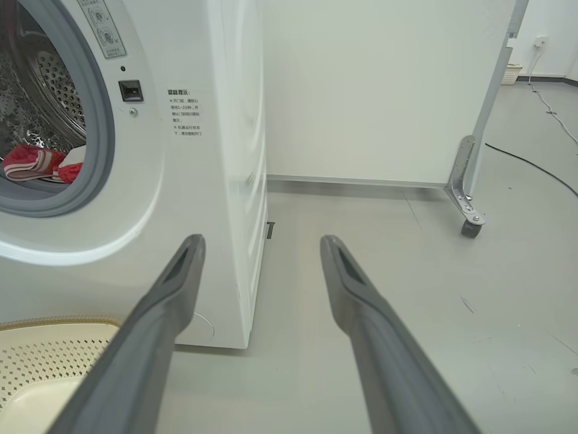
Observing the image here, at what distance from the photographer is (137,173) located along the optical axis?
1.040 ft

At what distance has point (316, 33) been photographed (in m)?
0.69

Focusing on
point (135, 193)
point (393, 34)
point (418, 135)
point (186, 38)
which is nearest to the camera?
point (186, 38)

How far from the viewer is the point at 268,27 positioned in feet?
2.23

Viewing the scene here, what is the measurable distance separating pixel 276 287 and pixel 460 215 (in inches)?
23.58

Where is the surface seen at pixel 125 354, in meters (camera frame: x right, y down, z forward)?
(-0.033, 0.028, 0.057)

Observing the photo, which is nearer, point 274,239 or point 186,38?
point 186,38

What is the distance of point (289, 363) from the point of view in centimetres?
51.4

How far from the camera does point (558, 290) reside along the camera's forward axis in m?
0.69

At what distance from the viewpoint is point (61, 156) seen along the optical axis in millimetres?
401

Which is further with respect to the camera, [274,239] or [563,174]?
[563,174]

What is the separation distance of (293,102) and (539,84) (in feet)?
7.75

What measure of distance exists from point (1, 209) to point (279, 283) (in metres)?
0.51

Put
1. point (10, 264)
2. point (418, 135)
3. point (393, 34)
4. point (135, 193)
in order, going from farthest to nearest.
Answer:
point (418, 135), point (393, 34), point (10, 264), point (135, 193)

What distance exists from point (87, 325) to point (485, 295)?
75.2 centimetres

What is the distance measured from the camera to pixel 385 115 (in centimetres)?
80.1

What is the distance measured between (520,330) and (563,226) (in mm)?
464

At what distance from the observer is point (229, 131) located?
0.30 meters

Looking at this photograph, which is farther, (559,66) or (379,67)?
(559,66)

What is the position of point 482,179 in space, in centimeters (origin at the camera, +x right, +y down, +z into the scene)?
(65.7, -12.7, 109.7)

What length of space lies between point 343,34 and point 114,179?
613 millimetres

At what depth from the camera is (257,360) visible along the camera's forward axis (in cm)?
51.3

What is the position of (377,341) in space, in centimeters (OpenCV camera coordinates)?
(1.9, 2.8, 7.0)
